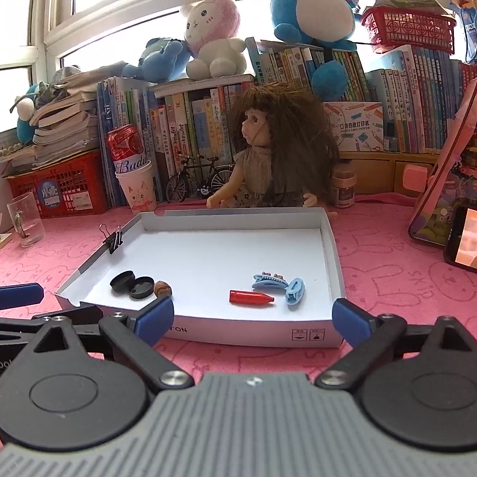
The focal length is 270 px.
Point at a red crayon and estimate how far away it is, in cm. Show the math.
Pixel: (239, 297)
Edges: (229, 296), (274, 299)
Apparent size = sqrt((274 - 229)**2 + (299 - 296)**2) = 45 px
Real size ~ 4.5 cm
Depth = focal length * real size / apparent size = 270 * 4.5 / 45 = 27.0 cm
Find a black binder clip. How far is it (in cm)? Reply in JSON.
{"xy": [112, 240], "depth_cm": 35.2}
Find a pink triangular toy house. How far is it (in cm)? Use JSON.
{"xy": [475, 171], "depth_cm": 26.7}
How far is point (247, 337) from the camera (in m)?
0.214
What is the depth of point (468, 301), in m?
0.228
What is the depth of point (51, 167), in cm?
52.2
